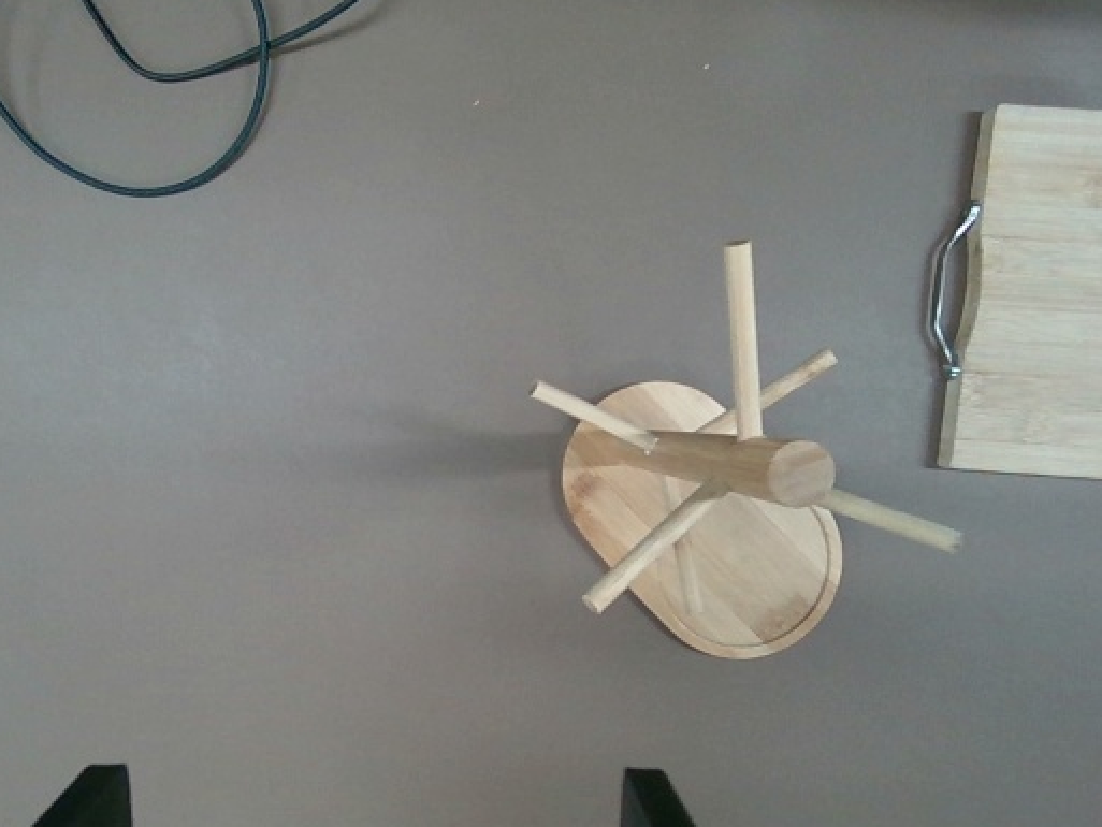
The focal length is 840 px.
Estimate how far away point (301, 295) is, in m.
0.58
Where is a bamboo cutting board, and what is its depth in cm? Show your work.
Pixel: (1030, 396)
Edges: (1023, 471), (1047, 108)
Apparent size = sqrt((1047 - 1023)^2 + (471 - 108)^2) = 364 px
Real size ≈ 23.8 cm
Depth = focal length * real size / apparent size = 840 * 23.8 / 364 = 54.9 cm
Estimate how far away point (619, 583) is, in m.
0.33
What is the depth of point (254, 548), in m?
0.59
